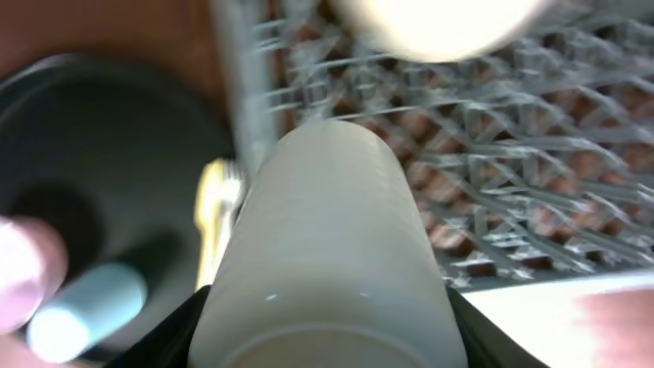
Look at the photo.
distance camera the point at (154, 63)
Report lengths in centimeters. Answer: 36.4 centimeters
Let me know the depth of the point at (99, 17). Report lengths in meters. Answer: 0.361 meters
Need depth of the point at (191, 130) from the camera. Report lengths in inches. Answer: 14.5 inches
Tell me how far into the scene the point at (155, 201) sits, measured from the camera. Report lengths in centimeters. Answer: 38.2 centimeters
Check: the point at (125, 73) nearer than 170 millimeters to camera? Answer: No
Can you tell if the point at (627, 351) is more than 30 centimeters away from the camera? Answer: Yes
